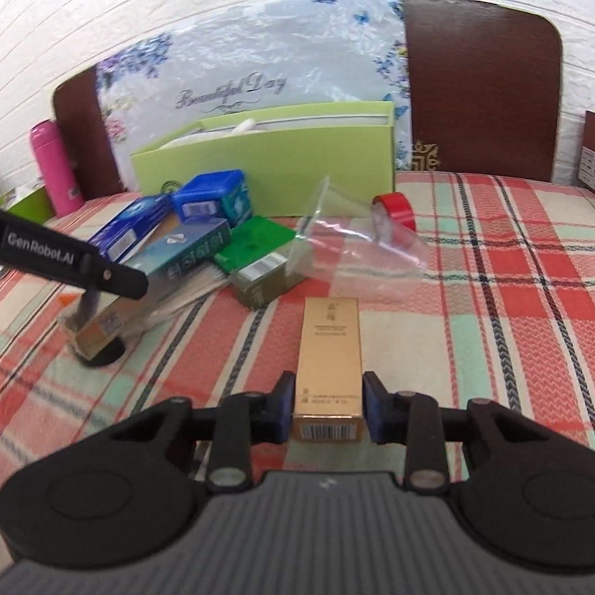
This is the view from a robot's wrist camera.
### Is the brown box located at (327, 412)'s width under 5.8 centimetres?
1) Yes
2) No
1

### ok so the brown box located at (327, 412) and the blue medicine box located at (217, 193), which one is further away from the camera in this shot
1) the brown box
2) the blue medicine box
2

